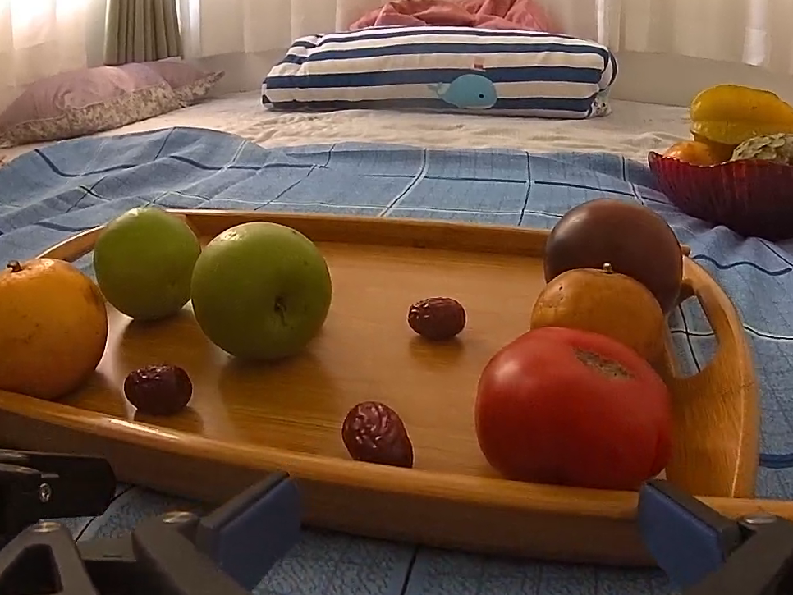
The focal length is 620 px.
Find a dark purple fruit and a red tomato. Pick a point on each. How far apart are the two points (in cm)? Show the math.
Dark purple fruit: at (613, 249), depth ≈ 25.8 cm
Red tomato: at (573, 405), depth ≈ 17.5 cm
Offset across the image ≈ 6.5 cm
Depth offset = 25.8 − 17.5 = 8.3 cm
Straight-line distance = √(offset across the image² + depth offset²) = √(6.5² + 8.3²) = 10.5 cm
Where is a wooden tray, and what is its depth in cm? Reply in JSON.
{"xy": [462, 516], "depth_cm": 16.4}
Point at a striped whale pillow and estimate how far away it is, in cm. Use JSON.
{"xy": [436, 77], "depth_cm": 108.6}
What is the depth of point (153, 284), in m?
0.27
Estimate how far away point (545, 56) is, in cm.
104.6
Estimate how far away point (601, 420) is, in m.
0.17
